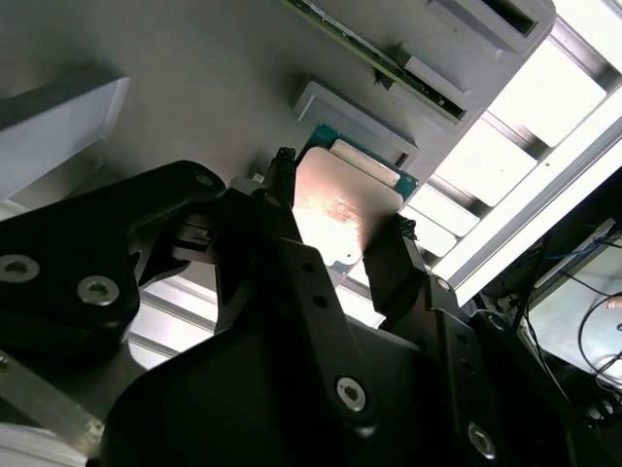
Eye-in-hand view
does the spot at x=462, y=28 sit further than 0.07 meters away from the lens
Return a boolean. -> True
Order the spot at x=68, y=127 and the spot at x=542, y=319 by distance to the camera: which is closest? -> The spot at x=68, y=127.
How far away does the spot at x=47, y=53 sit from the point where this was shot? -> 0.162 meters.
How far away from the viewer does the spot at x=323, y=98 sit? -> 0.159 meters.
Is the spot at x=474, y=83 further back in the scene than the spot at x=598, y=377? Return a boolean. -> False
